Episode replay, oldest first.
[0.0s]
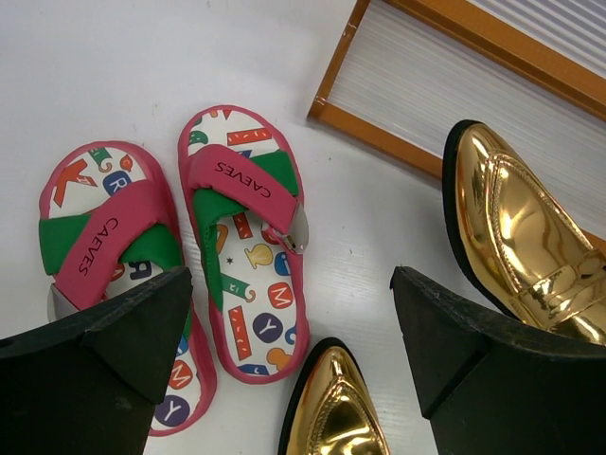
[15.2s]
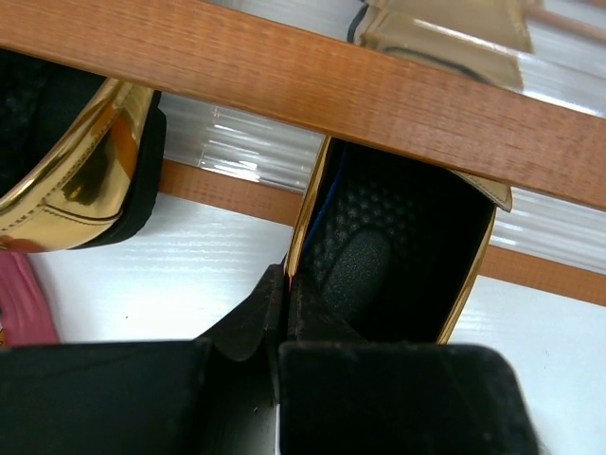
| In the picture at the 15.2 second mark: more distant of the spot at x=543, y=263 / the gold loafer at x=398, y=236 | the spot at x=543, y=263 |
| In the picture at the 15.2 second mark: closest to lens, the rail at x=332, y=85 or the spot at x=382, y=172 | the rail at x=332, y=85 |
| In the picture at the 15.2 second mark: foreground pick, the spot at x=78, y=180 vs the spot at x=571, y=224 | the spot at x=78, y=180 |
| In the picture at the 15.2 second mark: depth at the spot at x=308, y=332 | 80 millimetres |
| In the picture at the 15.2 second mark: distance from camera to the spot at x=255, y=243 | 244 millimetres |
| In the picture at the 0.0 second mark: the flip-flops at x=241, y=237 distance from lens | 331 millimetres |
